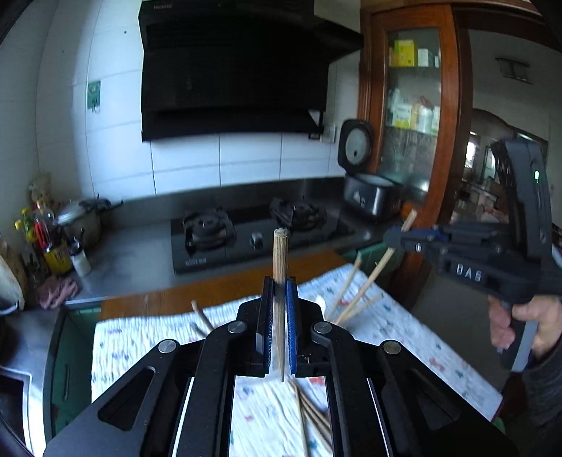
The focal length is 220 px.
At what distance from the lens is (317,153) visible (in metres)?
1.241

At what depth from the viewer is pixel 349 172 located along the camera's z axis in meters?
1.166

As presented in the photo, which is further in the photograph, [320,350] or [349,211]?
[349,211]

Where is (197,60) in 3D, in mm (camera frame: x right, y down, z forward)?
(-339, -681, 680)

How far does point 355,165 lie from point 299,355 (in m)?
1.253

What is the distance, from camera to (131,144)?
78.8cm

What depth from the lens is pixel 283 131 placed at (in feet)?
3.376

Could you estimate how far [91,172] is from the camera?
0.737 m

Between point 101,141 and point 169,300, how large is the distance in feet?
2.591

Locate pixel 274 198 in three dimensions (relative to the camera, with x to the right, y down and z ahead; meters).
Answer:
(-0.031, -0.150, 1.107)

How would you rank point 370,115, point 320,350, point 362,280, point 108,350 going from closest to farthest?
point 320,350, point 108,350, point 362,280, point 370,115

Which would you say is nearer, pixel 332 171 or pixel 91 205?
pixel 91 205

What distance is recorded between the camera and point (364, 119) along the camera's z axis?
1.193 metres

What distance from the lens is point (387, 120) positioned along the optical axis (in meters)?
1.119

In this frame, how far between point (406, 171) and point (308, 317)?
1294 millimetres

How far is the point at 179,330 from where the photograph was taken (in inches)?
17.43

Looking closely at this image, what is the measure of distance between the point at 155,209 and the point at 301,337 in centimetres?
106.6
